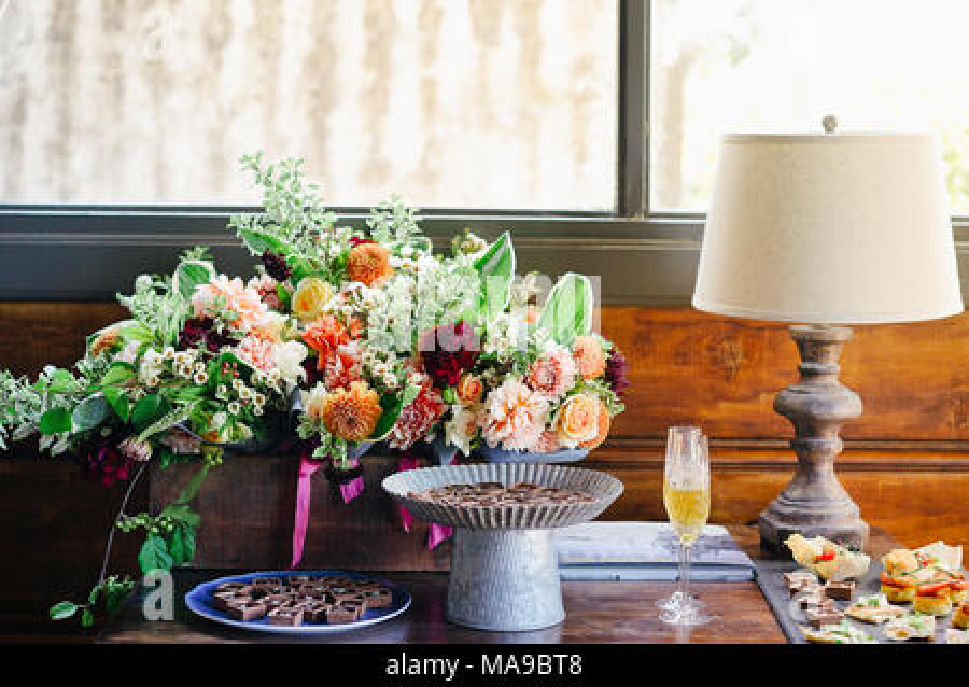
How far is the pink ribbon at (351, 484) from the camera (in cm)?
167.1
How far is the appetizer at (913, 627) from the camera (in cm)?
150.6
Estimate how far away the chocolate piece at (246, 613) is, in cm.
149.7
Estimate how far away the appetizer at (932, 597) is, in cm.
158.2
